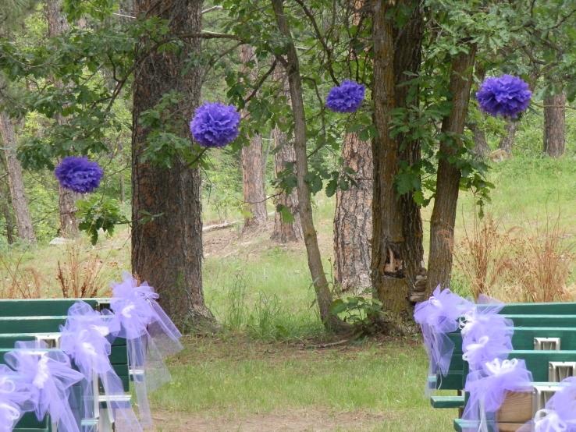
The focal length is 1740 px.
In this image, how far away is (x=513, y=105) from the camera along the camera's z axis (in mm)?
11758

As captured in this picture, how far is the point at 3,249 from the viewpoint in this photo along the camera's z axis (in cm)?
3925

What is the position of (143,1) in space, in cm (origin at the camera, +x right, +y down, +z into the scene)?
(-141, -209, 1698)

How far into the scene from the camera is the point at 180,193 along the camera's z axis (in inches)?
672

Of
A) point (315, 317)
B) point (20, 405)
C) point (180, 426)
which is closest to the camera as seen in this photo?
point (20, 405)

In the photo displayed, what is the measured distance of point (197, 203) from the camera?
17.7 metres

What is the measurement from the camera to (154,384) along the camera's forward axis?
1135cm

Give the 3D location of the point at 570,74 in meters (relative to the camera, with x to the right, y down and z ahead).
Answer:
(2.02, -1.01, 12.45)

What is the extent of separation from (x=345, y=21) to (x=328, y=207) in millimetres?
23026

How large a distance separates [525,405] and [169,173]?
11.3 metres

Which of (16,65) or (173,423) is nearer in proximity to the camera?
(173,423)

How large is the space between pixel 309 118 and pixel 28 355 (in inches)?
440

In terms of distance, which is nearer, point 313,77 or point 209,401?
point 209,401

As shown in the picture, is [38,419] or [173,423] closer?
[38,419]

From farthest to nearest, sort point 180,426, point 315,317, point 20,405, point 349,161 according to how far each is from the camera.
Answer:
point 349,161 → point 315,317 → point 180,426 → point 20,405

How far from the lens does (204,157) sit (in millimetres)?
15719

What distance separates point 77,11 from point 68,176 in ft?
12.6

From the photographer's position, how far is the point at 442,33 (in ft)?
47.5

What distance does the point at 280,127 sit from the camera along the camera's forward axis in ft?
53.4

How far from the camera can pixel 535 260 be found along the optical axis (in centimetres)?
1470

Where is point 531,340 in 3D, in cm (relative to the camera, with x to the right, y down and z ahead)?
(99, 51, 711)

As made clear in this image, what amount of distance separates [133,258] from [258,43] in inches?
134

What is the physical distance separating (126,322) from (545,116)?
29401 mm
